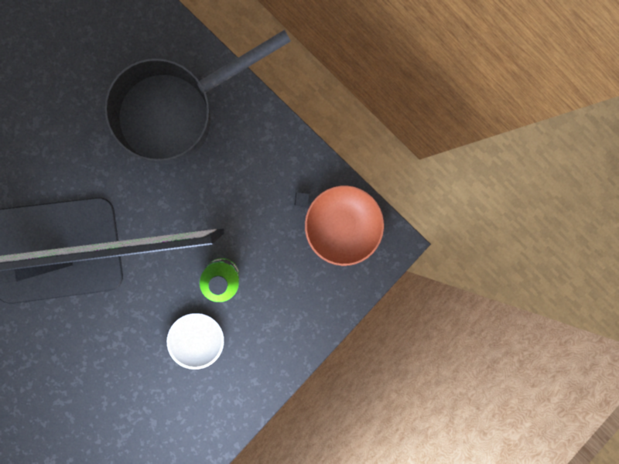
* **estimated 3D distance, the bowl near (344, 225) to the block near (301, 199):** 9.8 centimeters.
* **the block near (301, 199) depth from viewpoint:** 109.9 centimeters.
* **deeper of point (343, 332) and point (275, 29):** Point (275, 29).
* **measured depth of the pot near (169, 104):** 108.7 centimeters.
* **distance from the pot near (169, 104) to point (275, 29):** 104.0 centimeters.
